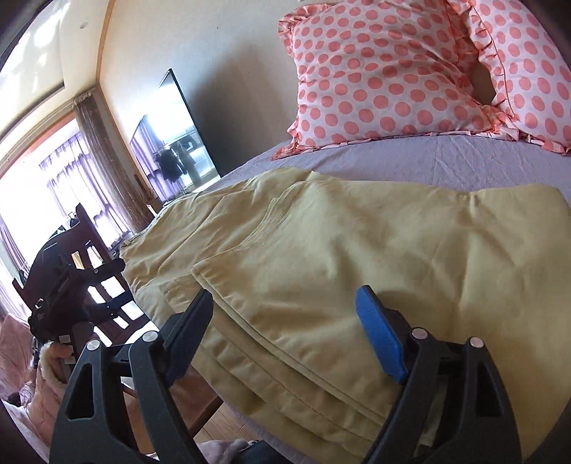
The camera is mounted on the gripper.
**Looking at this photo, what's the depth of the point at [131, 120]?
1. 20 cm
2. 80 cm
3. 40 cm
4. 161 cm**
4.

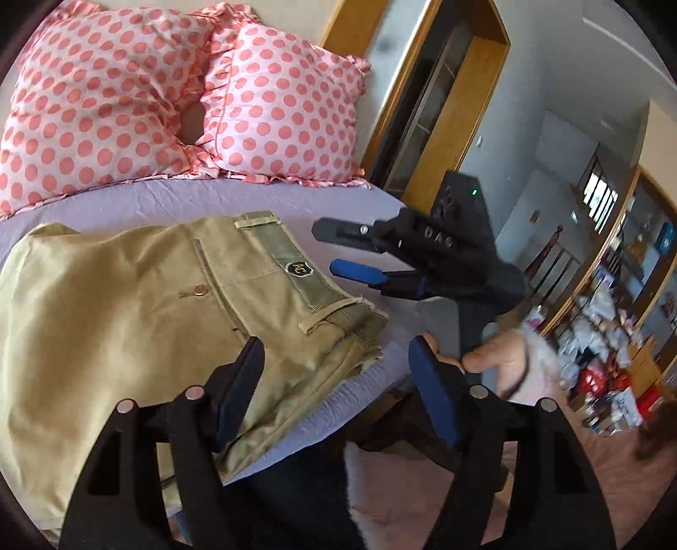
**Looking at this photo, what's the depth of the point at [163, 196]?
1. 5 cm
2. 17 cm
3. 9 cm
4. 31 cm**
4.

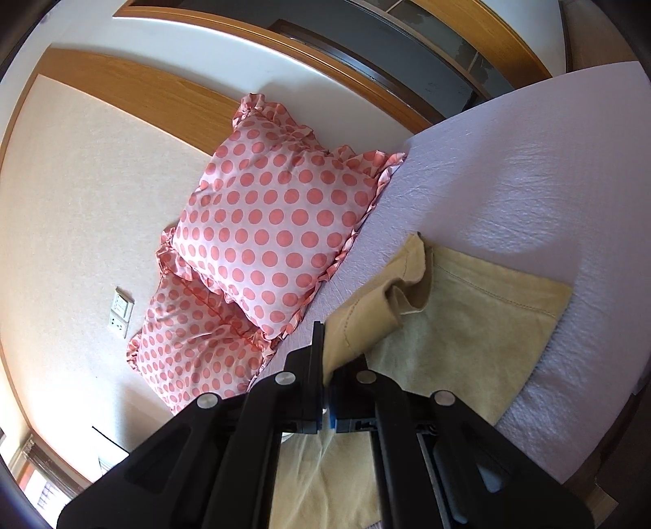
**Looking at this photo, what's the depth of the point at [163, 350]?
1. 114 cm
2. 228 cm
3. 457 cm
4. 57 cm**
4.

